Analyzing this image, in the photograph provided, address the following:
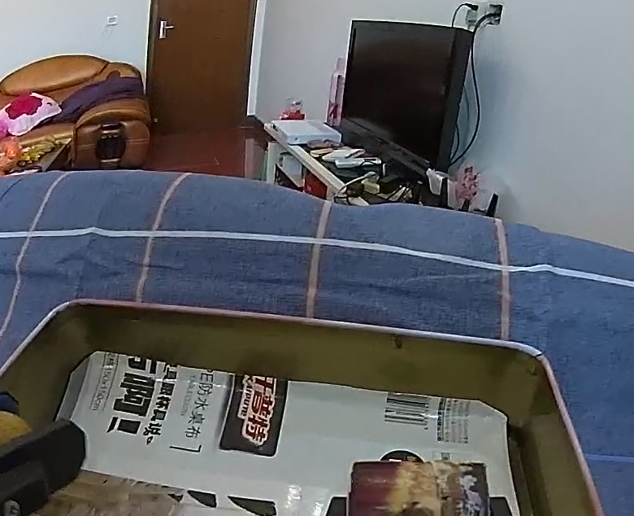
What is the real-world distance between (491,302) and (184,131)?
4303mm

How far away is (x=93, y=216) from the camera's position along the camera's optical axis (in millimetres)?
269

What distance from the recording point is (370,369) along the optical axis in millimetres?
199

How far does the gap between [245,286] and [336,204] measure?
2.44 inches

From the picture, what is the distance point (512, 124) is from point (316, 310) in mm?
1305

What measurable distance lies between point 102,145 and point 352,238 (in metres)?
3.169

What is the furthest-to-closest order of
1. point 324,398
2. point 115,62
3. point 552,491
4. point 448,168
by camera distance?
1. point 115,62
2. point 448,168
3. point 324,398
4. point 552,491

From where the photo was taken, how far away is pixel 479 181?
58.15 inches

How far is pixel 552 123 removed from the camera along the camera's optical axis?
1.186m

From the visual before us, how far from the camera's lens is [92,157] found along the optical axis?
2.969 metres

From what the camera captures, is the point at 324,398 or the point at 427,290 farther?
the point at 427,290

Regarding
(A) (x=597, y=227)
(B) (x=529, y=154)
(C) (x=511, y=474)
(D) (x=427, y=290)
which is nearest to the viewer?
(C) (x=511, y=474)

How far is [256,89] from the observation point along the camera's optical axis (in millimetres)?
4250

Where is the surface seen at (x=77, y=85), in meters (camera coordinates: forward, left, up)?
(3.305, 1.813, 1.371)

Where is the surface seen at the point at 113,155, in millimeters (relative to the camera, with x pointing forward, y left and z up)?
(3032, 1327, 715)

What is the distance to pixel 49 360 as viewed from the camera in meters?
0.187

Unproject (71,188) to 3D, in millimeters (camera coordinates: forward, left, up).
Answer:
(287, 155, 51)

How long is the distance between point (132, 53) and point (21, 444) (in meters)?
4.334

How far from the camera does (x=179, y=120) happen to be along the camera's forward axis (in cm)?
413.1

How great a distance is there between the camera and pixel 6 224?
278 mm

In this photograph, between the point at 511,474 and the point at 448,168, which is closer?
the point at 511,474

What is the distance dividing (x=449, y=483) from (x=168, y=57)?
4361 mm
